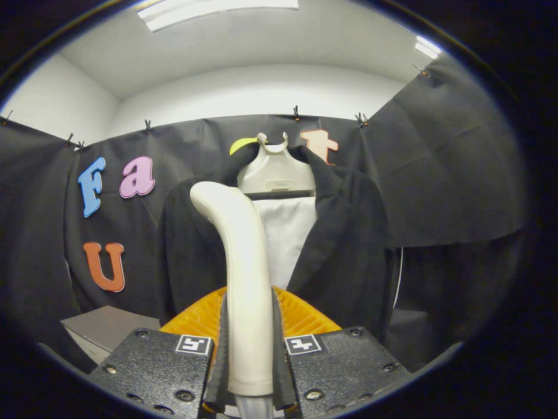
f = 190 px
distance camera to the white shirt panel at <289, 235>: 271 mm
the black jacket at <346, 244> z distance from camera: 272 mm
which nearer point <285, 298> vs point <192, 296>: point <285, 298>
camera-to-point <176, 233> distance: 256 mm
